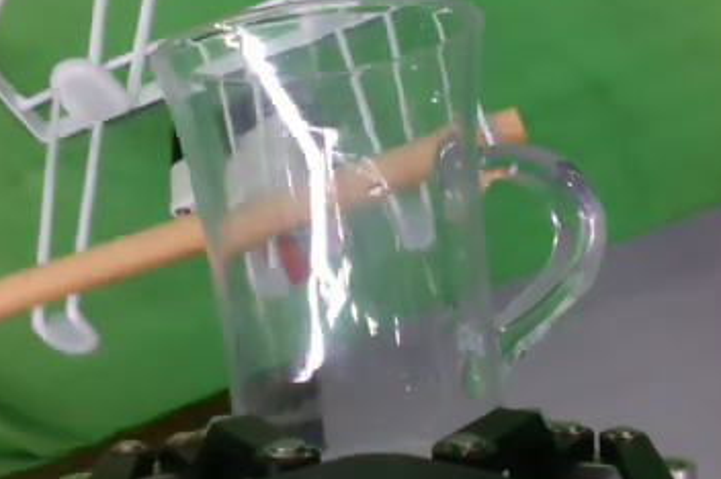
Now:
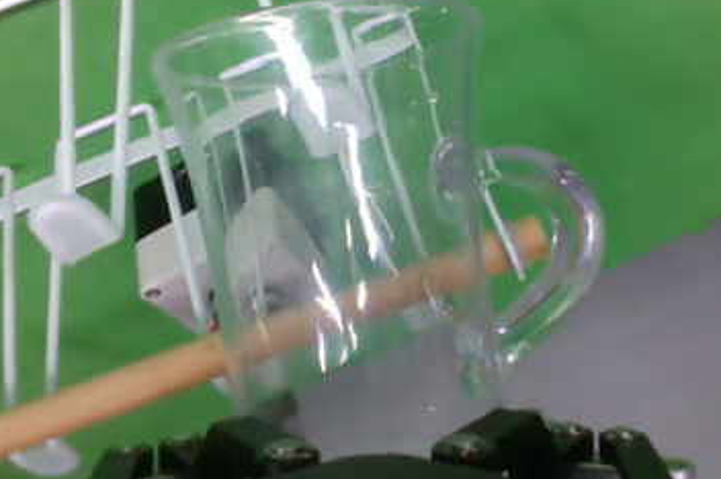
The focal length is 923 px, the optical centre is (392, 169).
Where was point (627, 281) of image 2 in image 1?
[658, 259]
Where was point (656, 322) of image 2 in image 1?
[684, 300]
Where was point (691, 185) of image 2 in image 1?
[714, 154]
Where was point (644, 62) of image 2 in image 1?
[665, 23]
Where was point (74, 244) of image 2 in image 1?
[89, 116]
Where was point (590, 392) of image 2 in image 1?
[614, 365]
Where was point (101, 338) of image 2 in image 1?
hidden
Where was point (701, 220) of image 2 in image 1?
out of view
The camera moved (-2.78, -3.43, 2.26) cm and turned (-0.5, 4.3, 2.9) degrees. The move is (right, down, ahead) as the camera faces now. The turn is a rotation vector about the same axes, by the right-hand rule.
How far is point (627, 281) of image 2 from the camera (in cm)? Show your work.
In image 1: (658, 259)
Lens distortion: small
Without the rotation = (658, 259) rotated by (0.5, -4.3, -2.9) degrees = (588, 238)
Parallax in y = 238 − 281 = -43 px
Pixels from centre = 238 − 169 = 69 px
Depth = (focal length × move down − pixels from centre × move ahead) ÷ parallax = (923 × (-3.43) − 69 × 2.26) ÷ (-43) = (-3165.89 − 155.94) ÷ (-43) = -3321.83 ÷ (-43) = 77.3 cm
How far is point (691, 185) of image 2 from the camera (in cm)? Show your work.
In image 1: (714, 154)
Lens distortion: small
Without the rotation = (714, 154) rotated by (0.5, -4.3, -2.9) degrees = (637, 132)
Parallax in x = 637 − 691 = -54 px
Pixels from centre = 637 − 392 = 245 px
Depth = (focal length × move right − pixels from centre × move ahead) ÷ parallax = (923 × (-2.78) − 245 × 2.26) ÷ (-54) = (-2565.94 − 553.7) ÷ (-54) = -3119.64 ÷ (-54) = 57.8 cm
